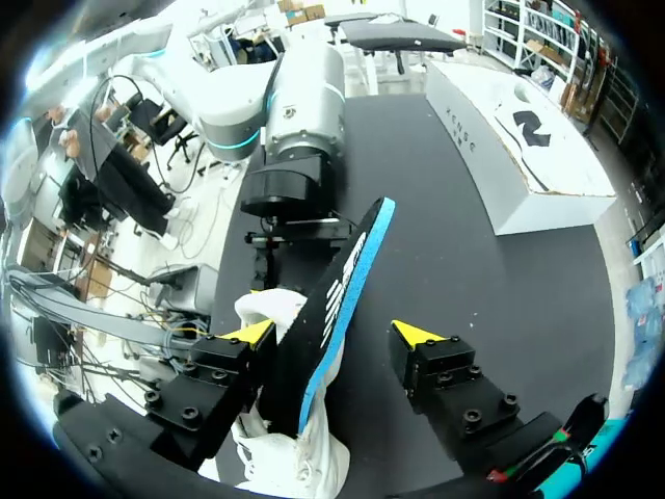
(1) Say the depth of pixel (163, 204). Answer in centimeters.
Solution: 152.2 centimeters
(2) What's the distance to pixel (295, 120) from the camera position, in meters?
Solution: 0.206 meters
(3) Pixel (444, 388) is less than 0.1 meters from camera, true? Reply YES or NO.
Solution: YES
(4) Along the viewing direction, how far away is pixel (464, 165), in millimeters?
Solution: 299 millimeters
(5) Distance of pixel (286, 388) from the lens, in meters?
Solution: 0.105 meters
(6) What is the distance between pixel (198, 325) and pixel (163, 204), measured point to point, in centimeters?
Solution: 132.3 centimeters
